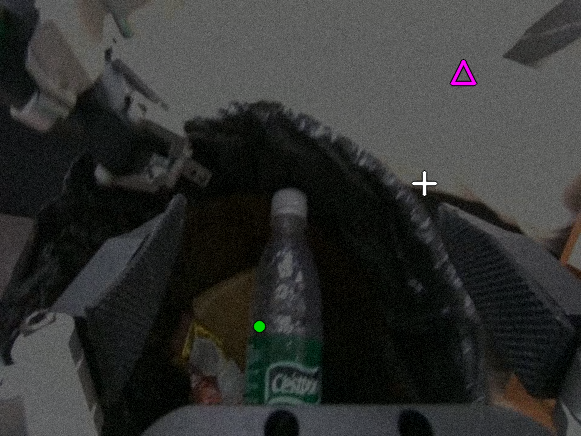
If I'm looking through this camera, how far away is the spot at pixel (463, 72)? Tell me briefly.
It's 475 millimeters away.

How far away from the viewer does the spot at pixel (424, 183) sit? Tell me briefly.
Roughly 548 millimeters.

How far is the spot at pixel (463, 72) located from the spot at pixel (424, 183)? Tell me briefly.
approx 151 millimeters

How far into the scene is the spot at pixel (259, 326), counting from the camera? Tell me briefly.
Close to 213 millimeters.

